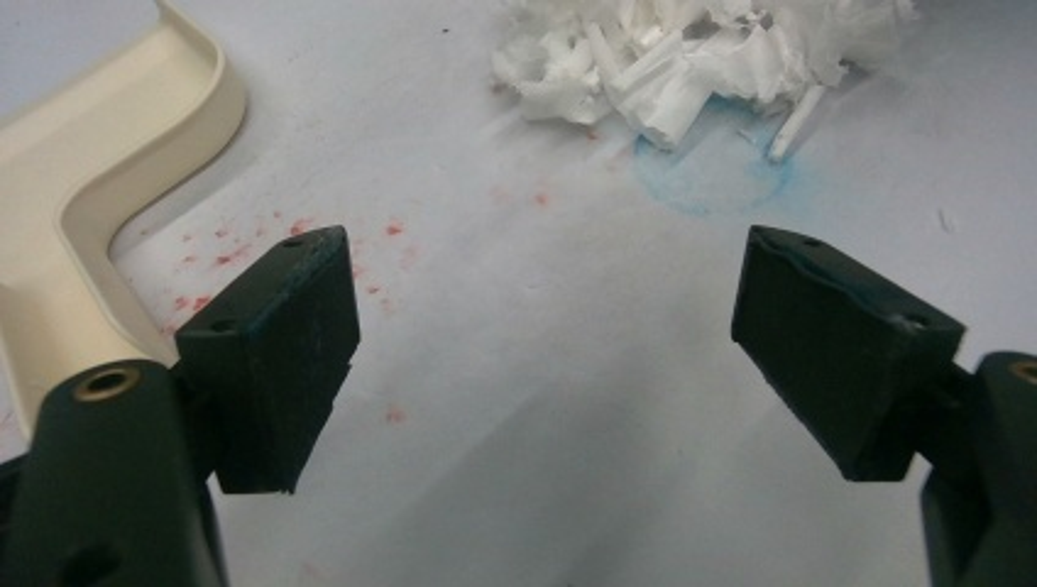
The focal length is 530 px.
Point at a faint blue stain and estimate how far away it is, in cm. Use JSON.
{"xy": [715, 177], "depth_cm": 15.4}
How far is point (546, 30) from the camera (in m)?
0.186
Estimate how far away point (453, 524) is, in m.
0.118
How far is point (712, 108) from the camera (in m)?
0.168
